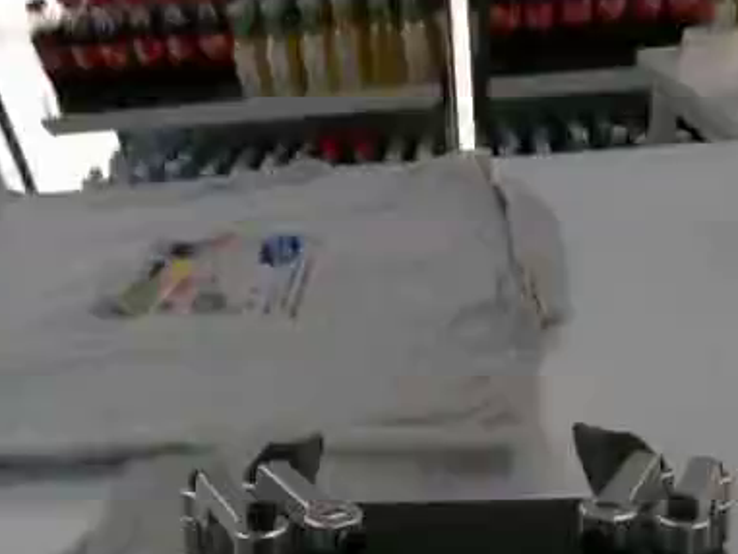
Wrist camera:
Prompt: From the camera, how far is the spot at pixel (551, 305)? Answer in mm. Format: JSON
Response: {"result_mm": 409}

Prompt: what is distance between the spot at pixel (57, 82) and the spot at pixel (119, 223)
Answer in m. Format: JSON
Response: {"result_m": 1.050}

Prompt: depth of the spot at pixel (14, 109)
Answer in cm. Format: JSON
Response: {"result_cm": 224.1}

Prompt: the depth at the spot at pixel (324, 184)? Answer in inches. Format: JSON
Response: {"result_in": 26.1}

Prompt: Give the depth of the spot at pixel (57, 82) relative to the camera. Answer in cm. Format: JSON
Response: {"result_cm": 151.0}

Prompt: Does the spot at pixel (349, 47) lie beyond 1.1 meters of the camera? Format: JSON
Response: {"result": true}

